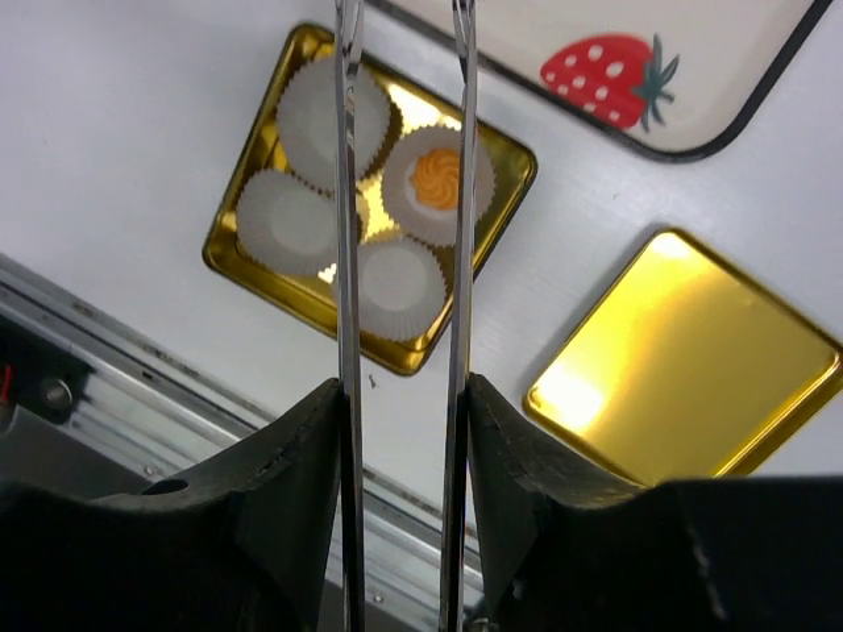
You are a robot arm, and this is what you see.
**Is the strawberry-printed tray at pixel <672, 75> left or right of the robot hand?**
Right

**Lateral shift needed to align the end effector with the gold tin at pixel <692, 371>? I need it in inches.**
Right 8.0 inches

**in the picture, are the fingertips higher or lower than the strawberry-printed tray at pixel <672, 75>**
Lower

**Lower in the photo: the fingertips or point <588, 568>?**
Point <588, 568>

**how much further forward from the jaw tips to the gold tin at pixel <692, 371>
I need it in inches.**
5.3 inches

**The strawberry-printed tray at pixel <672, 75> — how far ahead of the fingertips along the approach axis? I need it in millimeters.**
249 millimeters

